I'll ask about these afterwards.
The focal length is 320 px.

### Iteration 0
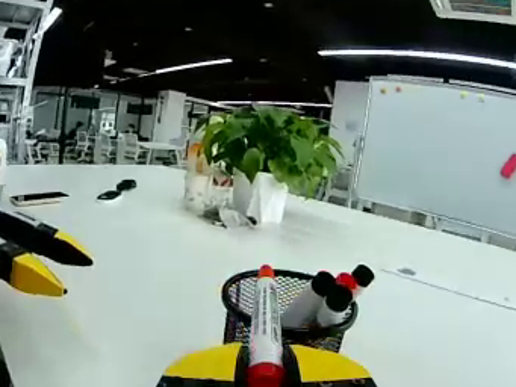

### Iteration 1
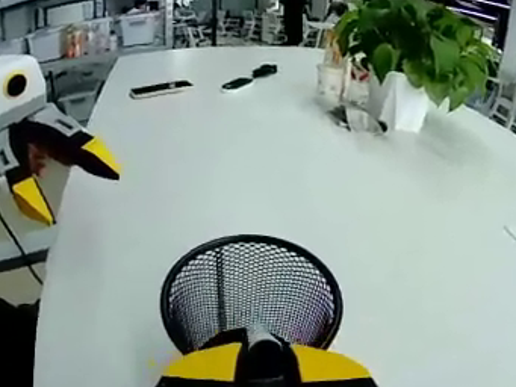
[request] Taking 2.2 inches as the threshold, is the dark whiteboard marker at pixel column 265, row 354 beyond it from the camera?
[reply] Yes.
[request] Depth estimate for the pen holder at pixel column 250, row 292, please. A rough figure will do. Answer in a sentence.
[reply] The pen holder at pixel column 250, row 292 sits about 8 inches away.
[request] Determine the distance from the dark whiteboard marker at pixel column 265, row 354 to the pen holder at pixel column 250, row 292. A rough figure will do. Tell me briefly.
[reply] Approximately 3 inches.
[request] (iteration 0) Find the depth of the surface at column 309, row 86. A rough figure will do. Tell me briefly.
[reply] Approximately 200 inches.
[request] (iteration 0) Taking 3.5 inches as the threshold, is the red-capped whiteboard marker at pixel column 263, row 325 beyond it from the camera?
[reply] Yes.
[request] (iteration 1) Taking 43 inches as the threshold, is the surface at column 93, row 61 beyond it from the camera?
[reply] Yes.
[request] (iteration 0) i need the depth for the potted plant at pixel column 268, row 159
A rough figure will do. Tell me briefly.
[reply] Depth: 28 inches.
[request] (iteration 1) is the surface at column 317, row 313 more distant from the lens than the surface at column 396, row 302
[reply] No.
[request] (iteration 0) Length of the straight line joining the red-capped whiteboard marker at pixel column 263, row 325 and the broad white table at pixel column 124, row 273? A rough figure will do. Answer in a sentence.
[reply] It's about 13 inches.
